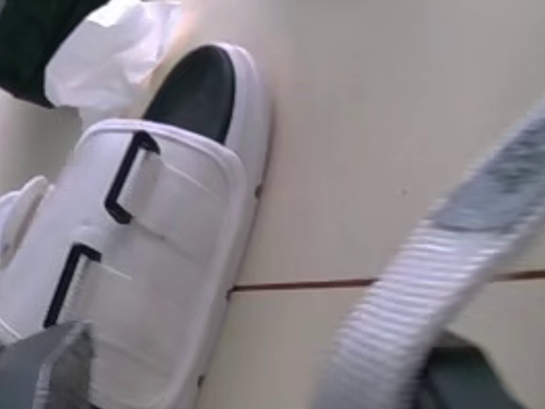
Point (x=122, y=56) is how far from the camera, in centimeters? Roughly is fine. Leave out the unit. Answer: 44
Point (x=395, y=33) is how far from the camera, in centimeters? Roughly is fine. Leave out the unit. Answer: 28
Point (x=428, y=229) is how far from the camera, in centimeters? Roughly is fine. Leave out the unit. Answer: 9
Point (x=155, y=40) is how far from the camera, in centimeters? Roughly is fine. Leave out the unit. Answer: 44
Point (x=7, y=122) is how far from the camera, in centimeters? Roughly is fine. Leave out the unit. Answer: 78
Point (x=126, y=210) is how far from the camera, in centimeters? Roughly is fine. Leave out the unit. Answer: 30
